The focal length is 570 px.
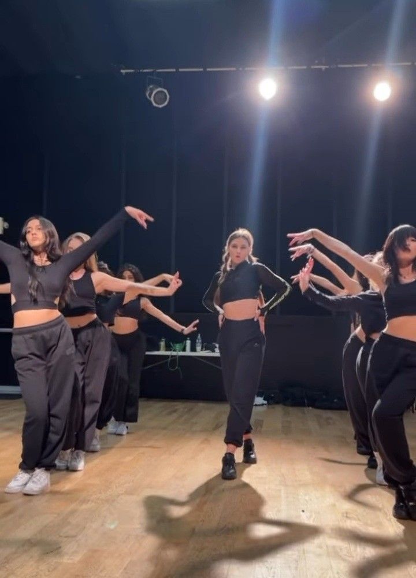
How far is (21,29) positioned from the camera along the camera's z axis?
618 centimetres

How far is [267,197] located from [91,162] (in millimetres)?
2833

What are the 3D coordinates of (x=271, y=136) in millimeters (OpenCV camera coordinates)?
(982, -2351, 8773)

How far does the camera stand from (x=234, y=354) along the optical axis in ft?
12.2

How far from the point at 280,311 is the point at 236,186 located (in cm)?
207

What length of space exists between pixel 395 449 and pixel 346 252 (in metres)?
0.96

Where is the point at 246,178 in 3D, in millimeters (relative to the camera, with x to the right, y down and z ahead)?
(600, -1728, 8906)

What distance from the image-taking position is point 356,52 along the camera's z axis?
21.6ft

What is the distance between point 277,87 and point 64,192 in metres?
3.64

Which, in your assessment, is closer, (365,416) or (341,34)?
(365,416)

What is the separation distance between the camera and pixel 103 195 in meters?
8.95

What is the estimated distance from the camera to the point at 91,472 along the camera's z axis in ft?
11.4

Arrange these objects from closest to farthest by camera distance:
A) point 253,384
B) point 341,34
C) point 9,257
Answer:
1. point 9,257
2. point 253,384
3. point 341,34

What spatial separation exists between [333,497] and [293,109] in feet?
21.5

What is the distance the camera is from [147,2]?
5.68 m

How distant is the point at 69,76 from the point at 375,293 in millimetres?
5961

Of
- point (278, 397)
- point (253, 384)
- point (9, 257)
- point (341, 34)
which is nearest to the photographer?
point (9, 257)

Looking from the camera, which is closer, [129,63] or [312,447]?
[312,447]

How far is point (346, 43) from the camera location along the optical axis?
6.33 meters

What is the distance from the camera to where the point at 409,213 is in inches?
333

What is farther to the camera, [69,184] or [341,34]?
[69,184]

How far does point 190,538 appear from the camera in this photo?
2289 mm

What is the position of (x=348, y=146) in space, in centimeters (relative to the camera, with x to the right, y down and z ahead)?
(212, -215, 862)
